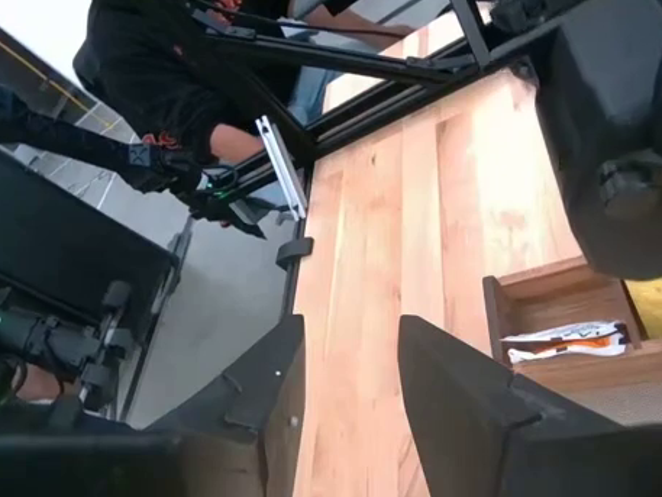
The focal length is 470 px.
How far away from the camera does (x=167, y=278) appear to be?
2.580m

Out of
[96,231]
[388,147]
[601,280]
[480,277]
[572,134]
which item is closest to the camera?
[572,134]

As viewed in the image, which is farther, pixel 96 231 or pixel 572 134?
pixel 96 231

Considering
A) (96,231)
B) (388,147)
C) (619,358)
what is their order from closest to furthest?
(619,358)
(388,147)
(96,231)

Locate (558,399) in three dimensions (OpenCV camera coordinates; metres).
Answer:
(0.032, 0.022, 0.068)

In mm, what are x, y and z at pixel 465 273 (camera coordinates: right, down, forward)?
(127, 23, 449)

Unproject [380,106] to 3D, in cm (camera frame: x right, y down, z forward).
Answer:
(6.8, -19.8, 66.1)

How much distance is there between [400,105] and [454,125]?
0.312 ft

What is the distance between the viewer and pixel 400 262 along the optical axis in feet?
1.665

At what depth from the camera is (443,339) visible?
0.090 metres

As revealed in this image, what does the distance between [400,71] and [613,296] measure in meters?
0.375

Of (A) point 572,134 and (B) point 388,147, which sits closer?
(A) point 572,134

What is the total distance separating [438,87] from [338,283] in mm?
281

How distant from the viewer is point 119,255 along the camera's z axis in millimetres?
2383

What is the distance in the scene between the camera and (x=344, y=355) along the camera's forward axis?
487 mm

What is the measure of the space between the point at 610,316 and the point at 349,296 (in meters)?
0.261

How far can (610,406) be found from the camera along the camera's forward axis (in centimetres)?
32.1

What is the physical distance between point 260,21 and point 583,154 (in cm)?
55.7

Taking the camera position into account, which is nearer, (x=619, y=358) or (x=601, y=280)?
(x=619, y=358)

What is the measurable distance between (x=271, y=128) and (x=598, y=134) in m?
0.570

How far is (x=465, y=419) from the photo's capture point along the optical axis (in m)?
0.073

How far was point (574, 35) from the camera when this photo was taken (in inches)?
5.85

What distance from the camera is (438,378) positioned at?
0.083 metres
